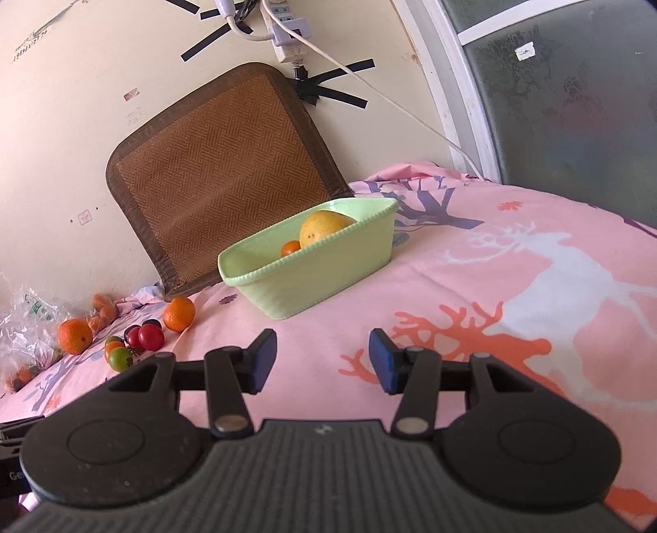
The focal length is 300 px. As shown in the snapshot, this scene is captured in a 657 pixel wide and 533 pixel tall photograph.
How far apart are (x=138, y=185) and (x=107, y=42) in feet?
1.103

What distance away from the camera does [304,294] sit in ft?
0.830

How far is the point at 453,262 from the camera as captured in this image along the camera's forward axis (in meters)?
0.239

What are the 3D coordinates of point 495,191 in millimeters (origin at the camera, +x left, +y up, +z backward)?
(-230, 94, -348)

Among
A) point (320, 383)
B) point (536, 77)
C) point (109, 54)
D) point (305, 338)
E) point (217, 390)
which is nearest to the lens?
point (217, 390)

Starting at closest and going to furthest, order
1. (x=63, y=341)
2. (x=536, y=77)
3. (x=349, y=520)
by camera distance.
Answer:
(x=349, y=520), (x=536, y=77), (x=63, y=341)

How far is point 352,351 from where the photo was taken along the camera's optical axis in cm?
19.0

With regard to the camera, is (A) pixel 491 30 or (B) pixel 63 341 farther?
(B) pixel 63 341

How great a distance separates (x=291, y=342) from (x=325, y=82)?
0.482 metres

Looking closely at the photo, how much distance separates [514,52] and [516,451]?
1.613ft

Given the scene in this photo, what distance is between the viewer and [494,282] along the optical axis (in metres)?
0.193

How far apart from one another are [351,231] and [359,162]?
35.7 centimetres

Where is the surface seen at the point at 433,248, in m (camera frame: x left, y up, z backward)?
(-0.106, 0.014, -0.274)

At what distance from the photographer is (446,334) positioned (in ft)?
0.557

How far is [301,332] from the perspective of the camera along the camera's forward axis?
23.2 cm

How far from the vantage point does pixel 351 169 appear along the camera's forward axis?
1.826ft

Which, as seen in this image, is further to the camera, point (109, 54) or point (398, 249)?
point (109, 54)

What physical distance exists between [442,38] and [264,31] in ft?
1.096

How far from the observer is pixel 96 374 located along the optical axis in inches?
11.18

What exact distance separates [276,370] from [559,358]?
0.175 metres

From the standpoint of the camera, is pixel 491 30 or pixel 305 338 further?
pixel 491 30

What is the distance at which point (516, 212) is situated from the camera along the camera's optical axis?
275 mm

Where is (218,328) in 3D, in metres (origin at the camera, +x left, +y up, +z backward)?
(0.102, -0.065, -0.288)
